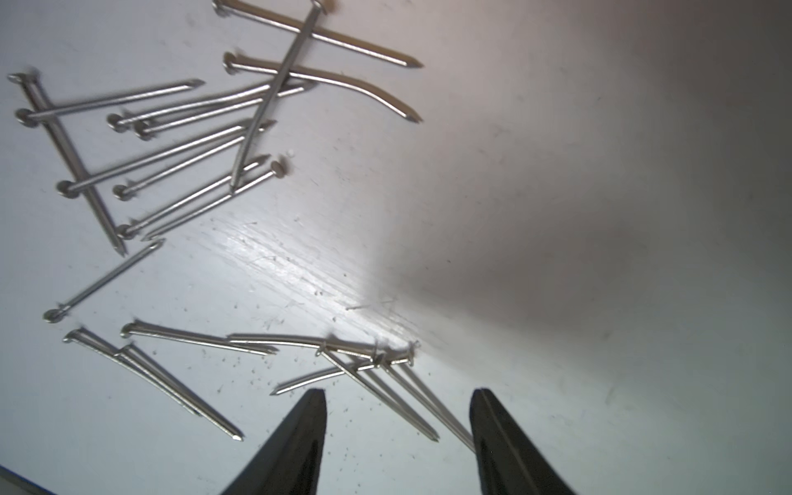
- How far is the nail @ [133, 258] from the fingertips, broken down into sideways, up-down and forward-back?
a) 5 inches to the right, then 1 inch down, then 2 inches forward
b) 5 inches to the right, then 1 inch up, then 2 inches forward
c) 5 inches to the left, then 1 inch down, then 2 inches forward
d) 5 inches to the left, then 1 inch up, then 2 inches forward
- d)
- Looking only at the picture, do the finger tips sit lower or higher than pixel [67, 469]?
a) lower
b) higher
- b)
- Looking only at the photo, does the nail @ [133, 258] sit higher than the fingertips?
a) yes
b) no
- a)
